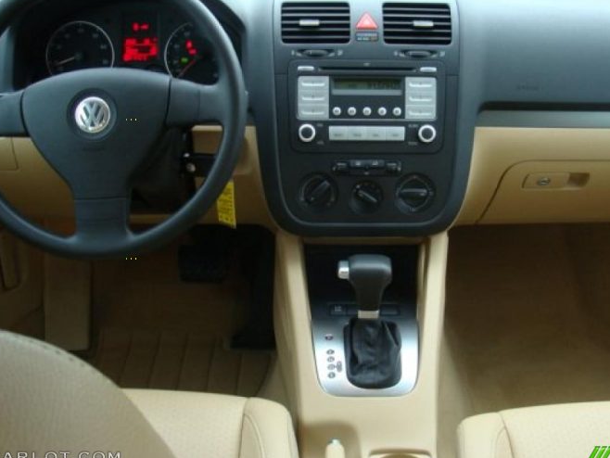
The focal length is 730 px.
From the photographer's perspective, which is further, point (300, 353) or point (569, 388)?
point (569, 388)

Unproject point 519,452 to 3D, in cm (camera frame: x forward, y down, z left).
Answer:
(112, 34, -33)

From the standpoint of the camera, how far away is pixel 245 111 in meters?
1.12

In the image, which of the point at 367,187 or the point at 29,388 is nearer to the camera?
the point at 29,388

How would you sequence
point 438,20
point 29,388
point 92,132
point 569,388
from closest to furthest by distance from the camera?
point 29,388
point 92,132
point 438,20
point 569,388

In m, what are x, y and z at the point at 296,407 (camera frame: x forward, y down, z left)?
(1.37, 0.33, 0.02)

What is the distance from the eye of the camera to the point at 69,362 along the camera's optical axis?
78cm

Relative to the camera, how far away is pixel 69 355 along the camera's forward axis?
788 millimetres

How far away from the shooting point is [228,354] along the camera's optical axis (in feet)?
6.12

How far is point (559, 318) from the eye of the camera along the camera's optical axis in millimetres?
1968

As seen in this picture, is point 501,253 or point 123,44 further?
point 501,253

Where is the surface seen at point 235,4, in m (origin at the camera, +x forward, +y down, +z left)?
(1.28, -0.40, 0.12)

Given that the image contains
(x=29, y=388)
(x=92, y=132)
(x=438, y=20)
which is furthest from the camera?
(x=438, y=20)

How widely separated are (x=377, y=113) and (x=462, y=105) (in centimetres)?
16

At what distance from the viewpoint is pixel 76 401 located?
0.77m

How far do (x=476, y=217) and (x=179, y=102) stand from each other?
77 cm

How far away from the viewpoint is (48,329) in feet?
6.27

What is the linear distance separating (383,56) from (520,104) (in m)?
0.28

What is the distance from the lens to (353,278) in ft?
4.30

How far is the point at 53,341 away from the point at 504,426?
3.99ft

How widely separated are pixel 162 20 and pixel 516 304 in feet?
4.01

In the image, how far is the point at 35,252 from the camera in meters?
1.87

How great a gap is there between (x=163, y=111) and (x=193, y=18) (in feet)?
0.49
